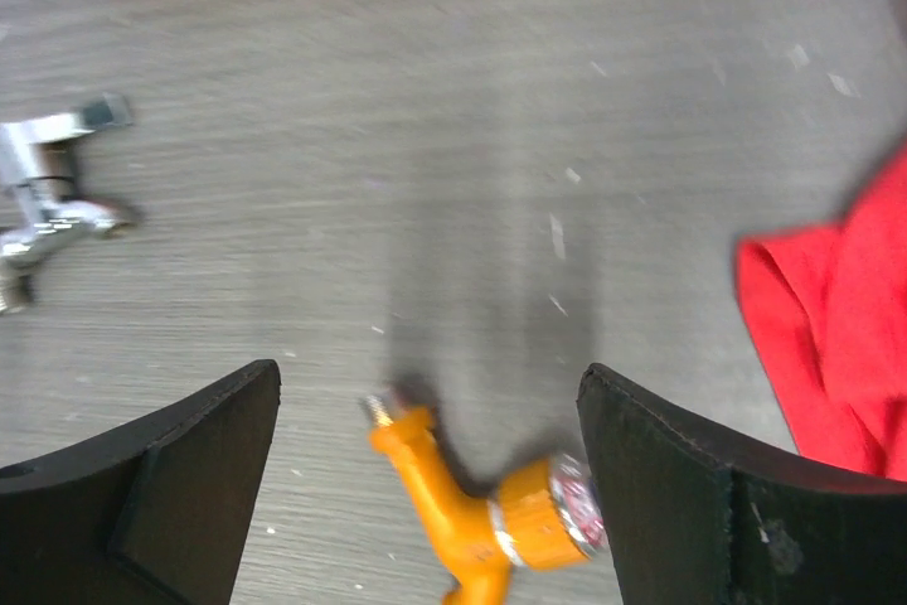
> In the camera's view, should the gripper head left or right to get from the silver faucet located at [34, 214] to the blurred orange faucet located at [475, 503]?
Right.
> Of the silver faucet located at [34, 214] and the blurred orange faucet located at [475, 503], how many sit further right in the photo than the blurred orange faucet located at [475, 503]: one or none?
None.
